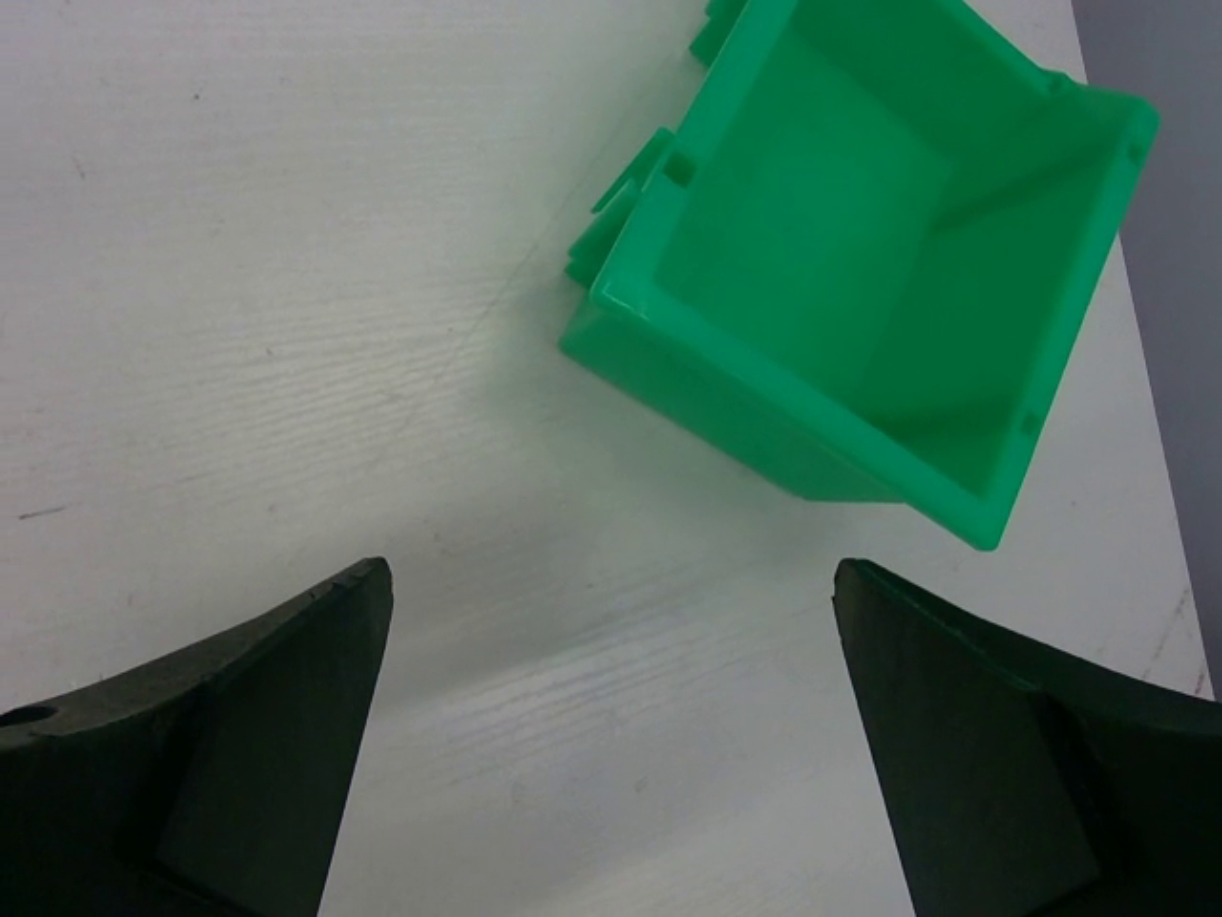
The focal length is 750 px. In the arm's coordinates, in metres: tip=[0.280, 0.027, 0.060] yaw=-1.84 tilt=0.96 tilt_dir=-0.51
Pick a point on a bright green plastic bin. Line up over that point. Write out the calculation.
Bright green plastic bin: at (871, 268)
Spot straight below the gripper: (538, 541)
Gap right in the image ≈ 0.117 m
Gap up in the image ≈ 0.094 m
Image right, in the arm's axes = (cos(yaw), sin(yaw)) = (cos(-1.84), sin(-1.84)) = (-0.266, -0.964)
Image up, in the arm's axes = (-sin(yaw), cos(yaw)) = (0.964, -0.266)
Move = gap right * image right + gap up * image up = 0.117 * (-0.266, -0.964) + 0.094 * (0.964, -0.266) = (0.059, -0.138) m
Target = tip + move = (0.280, 0.027) + (0.059, -0.138) = (0.339, -0.111) m
Distance to move = sqrt(0.059^2 + (-0.138)^2) = 0.150 m
Lined up before the move (within 0.02 m)? 0.150 >= 0.02, so no
